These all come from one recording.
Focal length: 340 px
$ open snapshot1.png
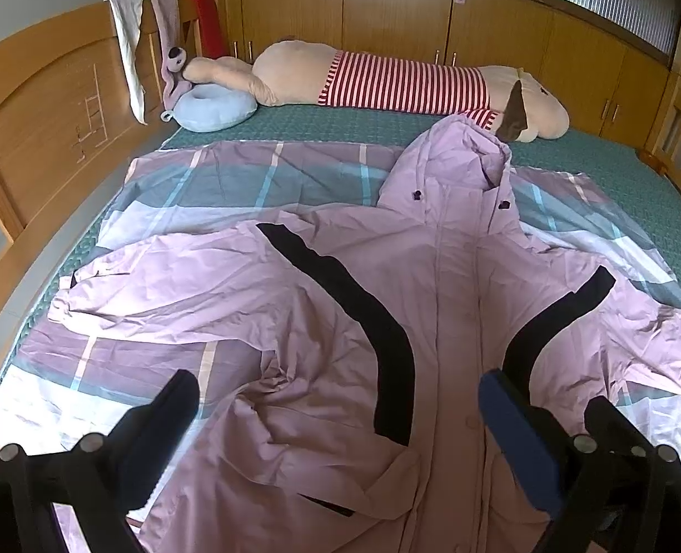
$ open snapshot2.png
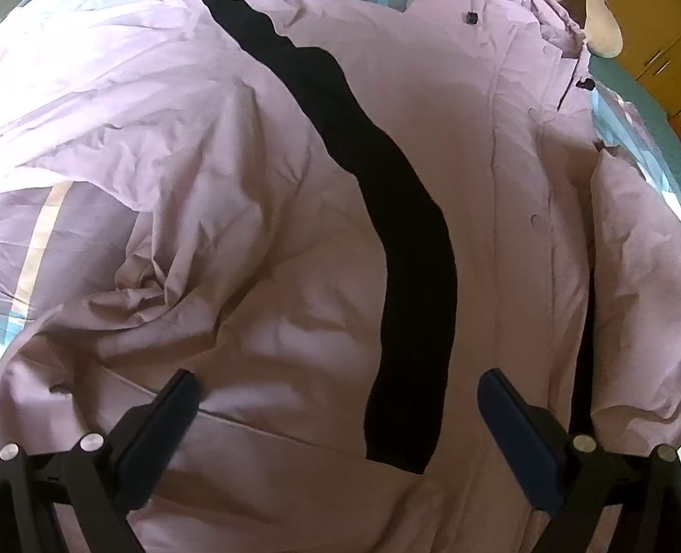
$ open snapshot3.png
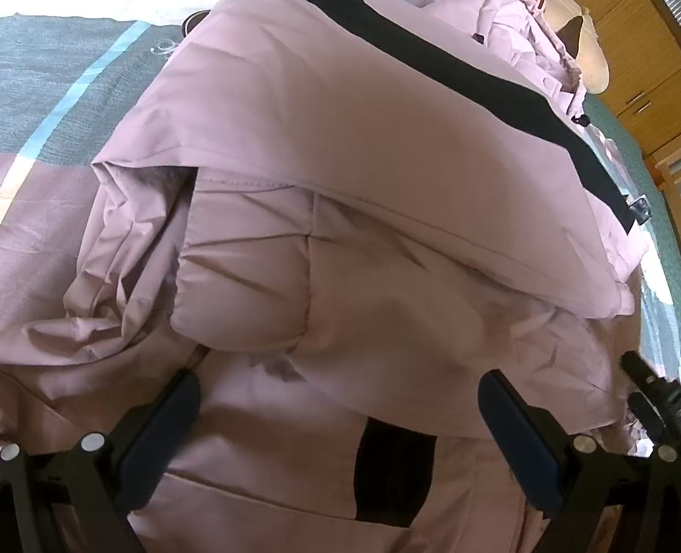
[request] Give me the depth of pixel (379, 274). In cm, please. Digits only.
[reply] 12.6
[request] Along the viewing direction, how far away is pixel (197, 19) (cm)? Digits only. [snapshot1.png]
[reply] 84.7
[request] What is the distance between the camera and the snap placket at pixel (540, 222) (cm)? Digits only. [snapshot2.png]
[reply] 24.1
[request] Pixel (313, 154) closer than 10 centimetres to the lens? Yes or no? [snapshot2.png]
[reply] no
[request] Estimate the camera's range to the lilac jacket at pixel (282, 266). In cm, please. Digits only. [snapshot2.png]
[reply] 16.4
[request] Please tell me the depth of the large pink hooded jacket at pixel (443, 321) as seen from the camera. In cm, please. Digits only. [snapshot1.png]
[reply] 44.7
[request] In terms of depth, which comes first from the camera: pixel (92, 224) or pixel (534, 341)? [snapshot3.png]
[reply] pixel (92, 224)
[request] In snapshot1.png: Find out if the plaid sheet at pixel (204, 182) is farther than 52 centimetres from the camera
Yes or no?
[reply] yes
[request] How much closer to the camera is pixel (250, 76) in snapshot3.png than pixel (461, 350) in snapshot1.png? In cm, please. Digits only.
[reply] 30.9
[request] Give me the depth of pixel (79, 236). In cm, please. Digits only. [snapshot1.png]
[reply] 59.3
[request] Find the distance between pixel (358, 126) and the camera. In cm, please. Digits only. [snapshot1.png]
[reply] 89.7
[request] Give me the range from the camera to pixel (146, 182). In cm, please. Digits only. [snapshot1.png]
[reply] 67.6
